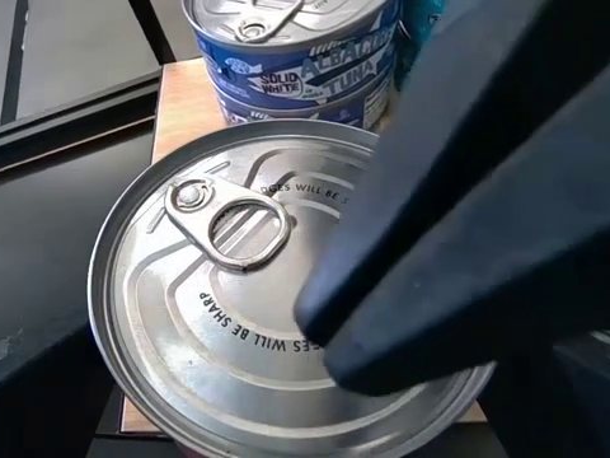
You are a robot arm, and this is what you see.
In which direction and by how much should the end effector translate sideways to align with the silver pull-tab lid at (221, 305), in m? 0.017 to the left
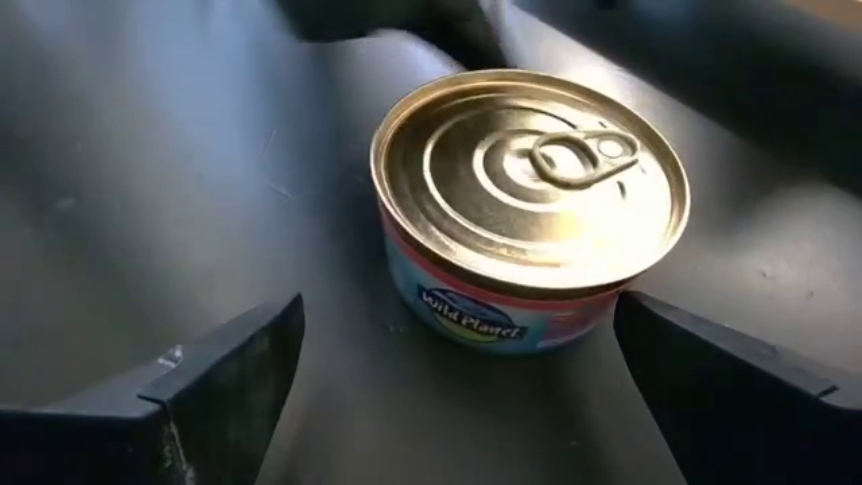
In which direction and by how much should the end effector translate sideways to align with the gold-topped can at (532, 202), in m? 0.015 to the right
